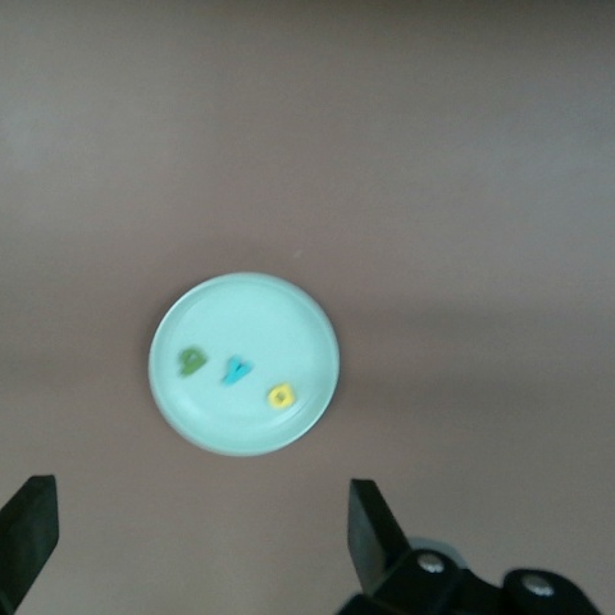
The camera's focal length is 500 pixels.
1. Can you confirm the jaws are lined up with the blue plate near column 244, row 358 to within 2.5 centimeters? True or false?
False
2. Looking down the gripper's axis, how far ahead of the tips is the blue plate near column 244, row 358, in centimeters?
37.6 centimeters
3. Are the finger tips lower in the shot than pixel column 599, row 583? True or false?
False
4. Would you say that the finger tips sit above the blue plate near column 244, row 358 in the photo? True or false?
False
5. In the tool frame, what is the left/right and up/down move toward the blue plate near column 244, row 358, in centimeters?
1.8 centimeters right and 3.7 centimeters down
